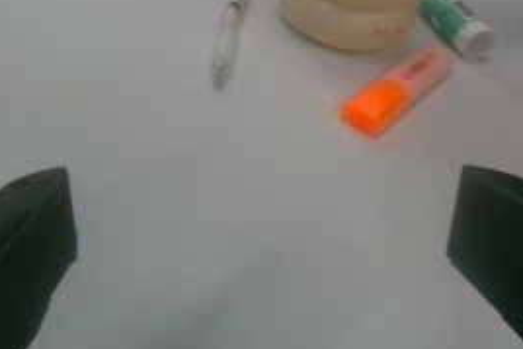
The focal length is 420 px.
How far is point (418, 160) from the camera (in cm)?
22.9
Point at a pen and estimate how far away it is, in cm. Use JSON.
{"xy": [237, 6], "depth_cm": 32.4}
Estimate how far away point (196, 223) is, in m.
0.180
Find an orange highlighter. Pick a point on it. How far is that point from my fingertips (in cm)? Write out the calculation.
Where the fingertips would meet: pixel (259, 182), depth: about 11.2 cm
Orange highlighter: pixel (373, 108), depth: about 23.6 cm
Ahead = object depth - fingertip depth = 23.6 - 11.2 = 12.4 cm
Right of the fingertips: about 7.6 cm
Down from the fingertips: about -3.4 cm
Distance = sqrt(ahead^2 + right^2 + down^2) = sqrt(12.4^2 + 7.6^2 + (-3.4)^2) = 14.9 cm
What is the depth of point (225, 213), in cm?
18.6
